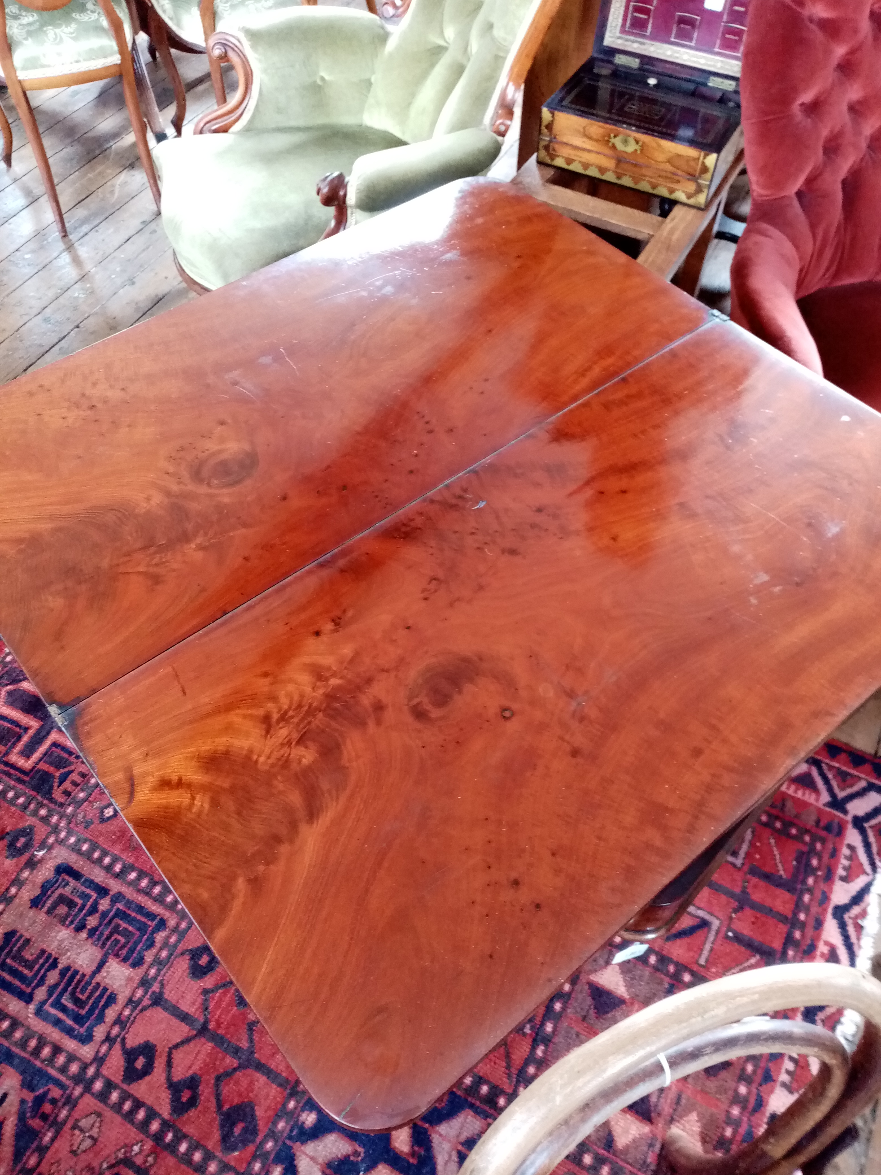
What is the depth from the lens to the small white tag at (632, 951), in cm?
100.1
